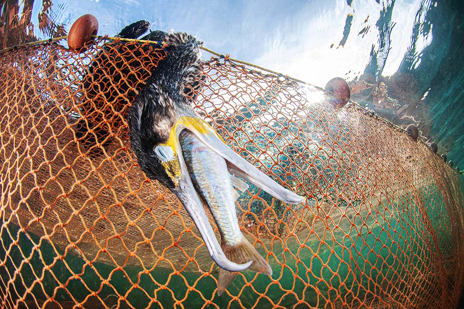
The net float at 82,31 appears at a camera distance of 40.1 cm.
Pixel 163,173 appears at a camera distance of 24.6 cm.
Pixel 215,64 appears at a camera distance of 41.5 cm.
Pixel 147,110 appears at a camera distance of 28.0 cm.
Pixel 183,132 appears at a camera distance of 26.5 cm.
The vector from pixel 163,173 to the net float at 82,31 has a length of 30.3 cm.
